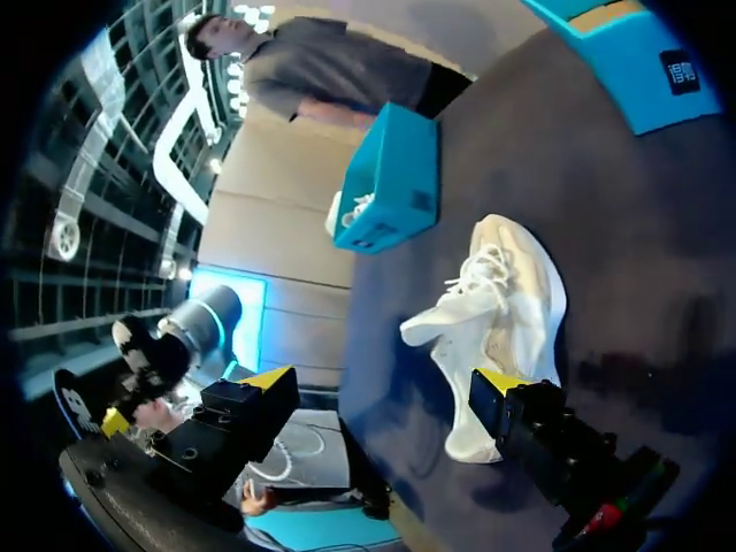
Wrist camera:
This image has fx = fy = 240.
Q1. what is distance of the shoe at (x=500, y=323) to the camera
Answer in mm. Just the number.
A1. 188

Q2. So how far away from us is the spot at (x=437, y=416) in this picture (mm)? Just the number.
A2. 377

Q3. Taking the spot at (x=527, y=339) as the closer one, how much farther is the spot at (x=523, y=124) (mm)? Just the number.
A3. 85

